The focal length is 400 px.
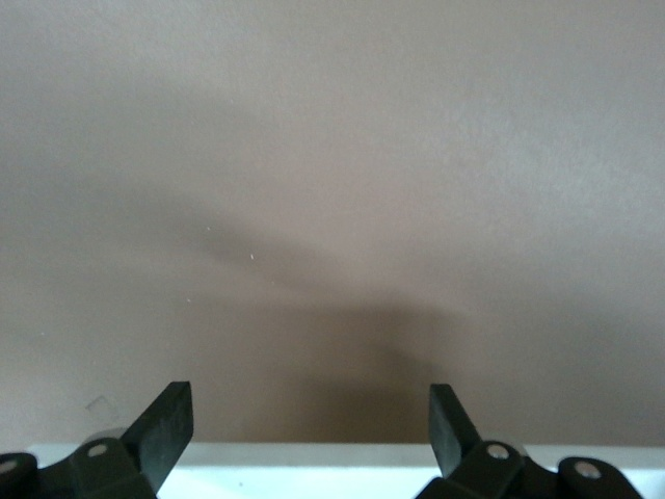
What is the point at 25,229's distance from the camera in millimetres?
284

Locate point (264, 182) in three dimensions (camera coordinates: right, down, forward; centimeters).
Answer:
(-4.8, -4.8, 27.2)

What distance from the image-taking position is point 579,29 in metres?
0.24

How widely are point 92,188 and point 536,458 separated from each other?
0.37 meters

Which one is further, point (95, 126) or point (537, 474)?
point (95, 126)

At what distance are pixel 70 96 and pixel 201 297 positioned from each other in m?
0.16

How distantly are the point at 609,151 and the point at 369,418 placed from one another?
10.14 inches

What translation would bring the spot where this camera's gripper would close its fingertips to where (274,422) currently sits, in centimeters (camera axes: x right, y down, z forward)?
(-3.9, 7.4, 16.0)

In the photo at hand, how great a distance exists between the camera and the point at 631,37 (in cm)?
24.3

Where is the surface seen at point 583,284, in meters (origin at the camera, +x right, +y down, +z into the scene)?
(0.178, 0.022, 0.287)

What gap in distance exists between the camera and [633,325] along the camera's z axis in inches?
11.63

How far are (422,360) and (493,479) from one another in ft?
0.71

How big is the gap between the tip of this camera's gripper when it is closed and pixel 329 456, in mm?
50

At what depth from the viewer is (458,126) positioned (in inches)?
10.21

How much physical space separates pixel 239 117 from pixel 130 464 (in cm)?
21.5

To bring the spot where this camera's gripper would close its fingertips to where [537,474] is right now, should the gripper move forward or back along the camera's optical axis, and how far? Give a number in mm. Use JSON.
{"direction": "back", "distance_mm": 61}

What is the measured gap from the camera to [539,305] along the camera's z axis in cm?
29.2

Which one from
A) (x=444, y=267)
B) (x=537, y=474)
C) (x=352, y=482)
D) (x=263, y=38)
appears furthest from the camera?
(x=444, y=267)

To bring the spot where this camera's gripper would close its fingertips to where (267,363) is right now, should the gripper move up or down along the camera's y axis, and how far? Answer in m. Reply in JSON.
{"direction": "down", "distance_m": 0.022}

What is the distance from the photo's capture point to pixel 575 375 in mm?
308

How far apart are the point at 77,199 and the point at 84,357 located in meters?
0.12

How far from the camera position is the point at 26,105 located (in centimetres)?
26.1

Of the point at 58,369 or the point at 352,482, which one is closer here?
the point at 352,482

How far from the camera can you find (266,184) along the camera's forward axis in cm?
27.2

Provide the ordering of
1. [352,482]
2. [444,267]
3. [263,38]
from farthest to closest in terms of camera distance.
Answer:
[444,267] > [263,38] > [352,482]

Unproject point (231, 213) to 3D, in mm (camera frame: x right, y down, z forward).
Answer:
(-72, -28, 278)

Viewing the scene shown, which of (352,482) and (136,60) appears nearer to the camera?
(352,482)
